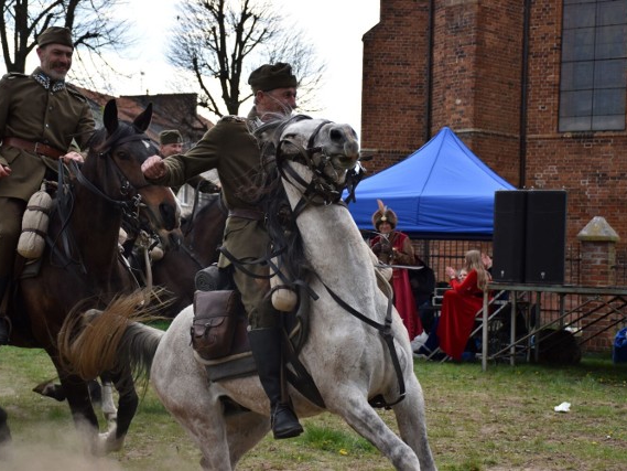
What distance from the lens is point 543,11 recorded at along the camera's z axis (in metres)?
23.0

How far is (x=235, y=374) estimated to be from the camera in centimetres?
480

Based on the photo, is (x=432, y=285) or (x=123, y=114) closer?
(x=432, y=285)

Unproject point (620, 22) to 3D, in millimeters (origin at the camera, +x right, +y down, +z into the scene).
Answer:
(7052, -4878, 22261)

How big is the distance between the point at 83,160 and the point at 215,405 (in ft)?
7.52

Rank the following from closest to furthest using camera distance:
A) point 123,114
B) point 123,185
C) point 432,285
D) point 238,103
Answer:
point 123,185, point 432,285, point 238,103, point 123,114

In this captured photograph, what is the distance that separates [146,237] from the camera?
7223 millimetres

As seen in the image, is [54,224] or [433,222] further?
[433,222]

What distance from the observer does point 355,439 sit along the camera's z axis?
7.76m

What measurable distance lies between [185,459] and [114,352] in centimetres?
191

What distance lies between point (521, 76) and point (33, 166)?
18.2 meters

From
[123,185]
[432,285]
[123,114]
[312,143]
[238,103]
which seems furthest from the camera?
[123,114]

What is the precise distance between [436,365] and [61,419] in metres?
6.77

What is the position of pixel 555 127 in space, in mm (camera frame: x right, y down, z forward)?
(5728, -2552, 22946)

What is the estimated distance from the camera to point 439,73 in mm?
23893

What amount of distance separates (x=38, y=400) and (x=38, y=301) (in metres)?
3.56

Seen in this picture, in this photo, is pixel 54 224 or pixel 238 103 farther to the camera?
pixel 238 103

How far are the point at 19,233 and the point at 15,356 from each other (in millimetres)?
8028

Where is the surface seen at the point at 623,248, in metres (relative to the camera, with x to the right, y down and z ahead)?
(6.92, 0.30, 21.70)

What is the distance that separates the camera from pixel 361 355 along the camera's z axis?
4182 millimetres

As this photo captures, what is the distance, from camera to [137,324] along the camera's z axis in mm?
5506

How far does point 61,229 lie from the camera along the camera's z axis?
258 inches

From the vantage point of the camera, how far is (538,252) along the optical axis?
1384cm
